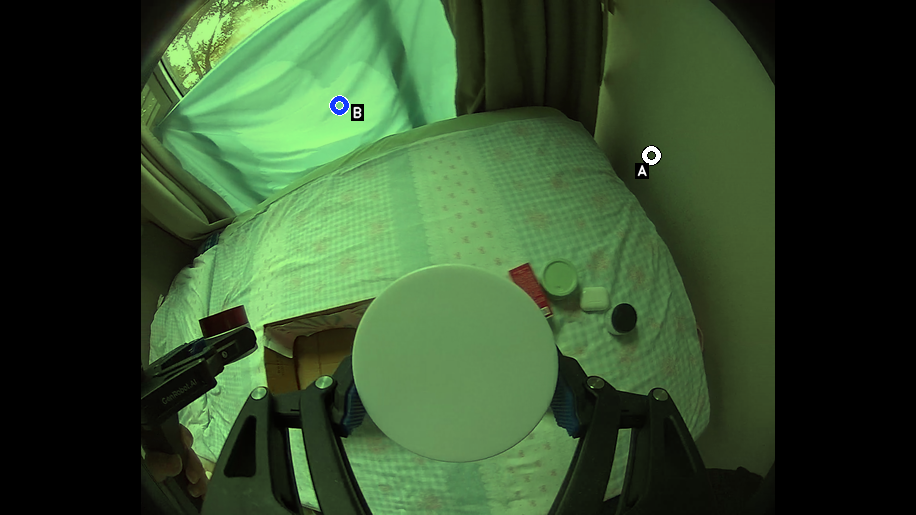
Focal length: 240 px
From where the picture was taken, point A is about 478 mm away.
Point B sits 682 mm from the camera.
